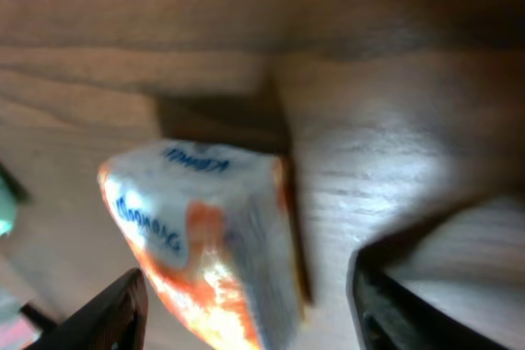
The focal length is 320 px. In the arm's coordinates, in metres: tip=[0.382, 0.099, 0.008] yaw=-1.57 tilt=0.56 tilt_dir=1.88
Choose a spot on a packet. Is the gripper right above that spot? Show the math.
Packet: at (194, 195)
Spot straight below the gripper: (239, 289)
Error right in the image ≈ -0.009 m
Error up in the image ≈ 0.035 m
Image right, in the arm's axes = (cos(yaw), sin(yaw)) = (cos(-1.57), sin(-1.57)) = (0.001, -1.000)
Image up, in the arm's axes = (-sin(yaw), cos(yaw)) = (1.000, 0.001)
Move = error right × image right + error up × image up = -0.009 × (0.001, -1.000) + 0.035 × (1.000, 0.001) = (0.035, 0.009) m
New position = tip + move = (0.382, 0.099) + (0.035, 0.009) = (0.417, 0.108) m
Distance to move = √(0.035² + 0.009²) = 0.036 m
Lined up (within 0.02 m)? 0.036 ≥ 0.02, so no
